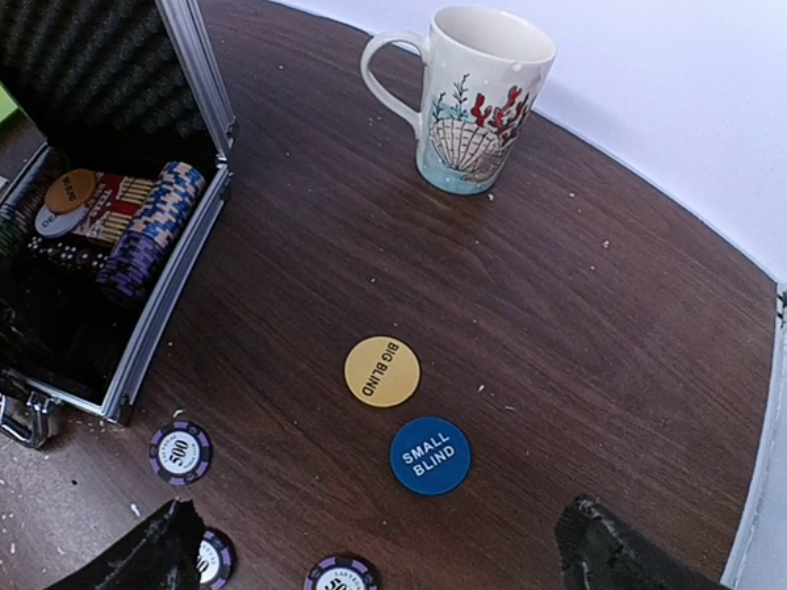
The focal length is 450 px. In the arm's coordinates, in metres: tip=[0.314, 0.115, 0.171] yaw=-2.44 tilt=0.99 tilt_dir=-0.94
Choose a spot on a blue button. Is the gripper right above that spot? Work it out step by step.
Blue button: pixel (428, 452)
Going straight down, the gripper lands at: (351, 541)
Offset right in the picture ≈ 0.046 m
Offset up in the picture ≈ 0.053 m
Picture right, in the arm's axes = (cos(yaw), sin(yaw)) = (cos(-2.44), sin(-2.44)) = (-0.764, -0.645)
Picture up, in the arm's axes = (-sin(yaw), cos(yaw)) = (0.645, -0.764)
Move = offset right · picture right + offset up · picture up = 0.046 · (-0.764, -0.645) + 0.053 · (0.645, -0.764) = (-0.001, -0.070) m
Goal = tip + move = (0.314, 0.115) + (-0.001, -0.070) = (0.313, 0.045) m
Length of the move = √((-0.001)² + (-0.070)²) = 0.070 m
Lined up (within 0.02 m)? 0.070 ≥ 0.02, so no
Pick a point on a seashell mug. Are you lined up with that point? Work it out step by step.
Seashell mug: pixel (488, 58)
Going straight down, the gripper lands at: (351, 541)
Offset right in the picture ≈ 0.076 m
Offset up in the picture ≈ 0.256 m
Picture right, in the arm's axes = (cos(yaw), sin(yaw)) = (cos(-2.44), sin(-2.44)) = (-0.764, -0.645)
Picture up, in the arm's axes = (-sin(yaw), cos(yaw)) = (0.645, -0.764)
Move = offset right · picture right + offset up · picture up = 0.076 · (-0.764, -0.645) + 0.256 · (0.645, -0.764) = (0.107, -0.245) m
Goal = tip + move = (0.314, 0.115) + (0.107, -0.245) = (0.421, -0.130) m
Length of the move = √(0.107² + (-0.245)²) = 0.267 m
Lined up (within 0.02 m)? 0.267 ≥ 0.02, so no
